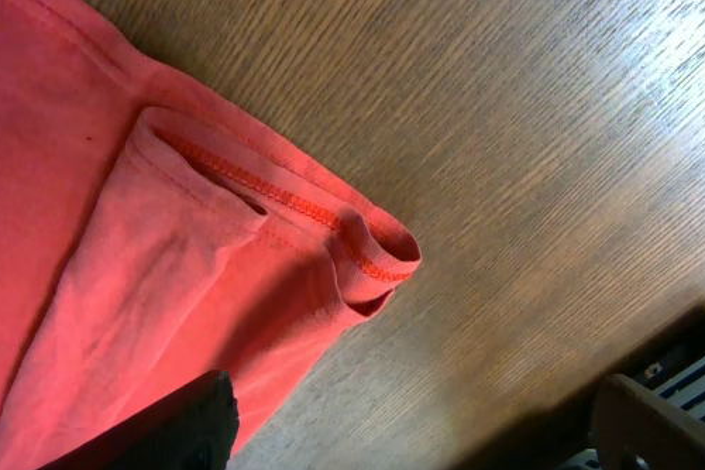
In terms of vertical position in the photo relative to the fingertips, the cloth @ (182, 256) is further up.
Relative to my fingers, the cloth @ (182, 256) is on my left.
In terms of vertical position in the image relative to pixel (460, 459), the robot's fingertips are further up.
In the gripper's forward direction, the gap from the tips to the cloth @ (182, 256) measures 9.2 centimeters.
